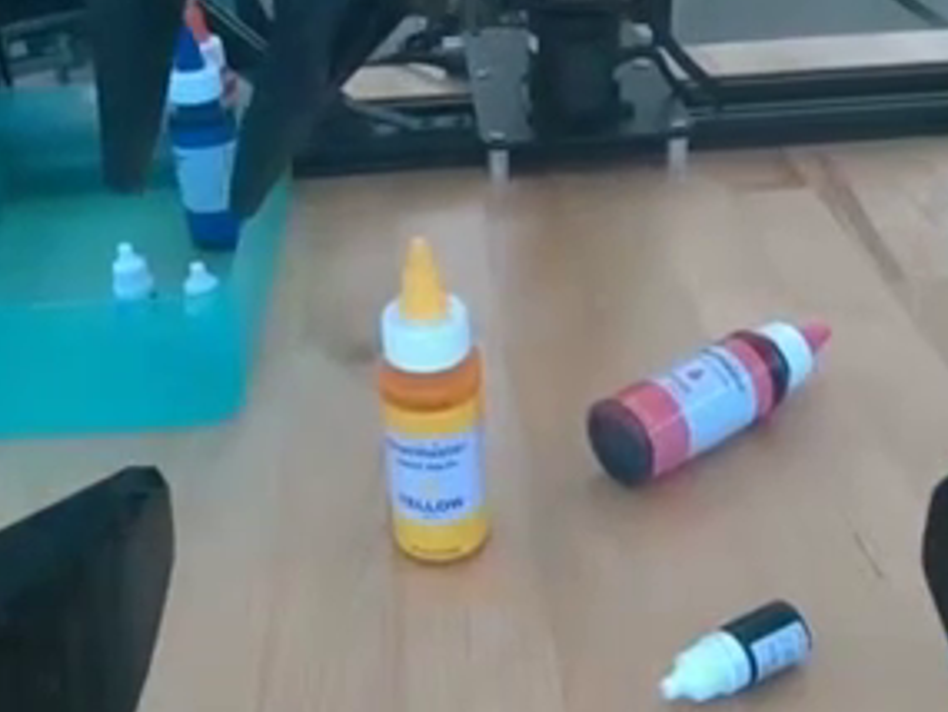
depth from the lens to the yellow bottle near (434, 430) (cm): 34.8
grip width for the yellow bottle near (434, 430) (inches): 1.3
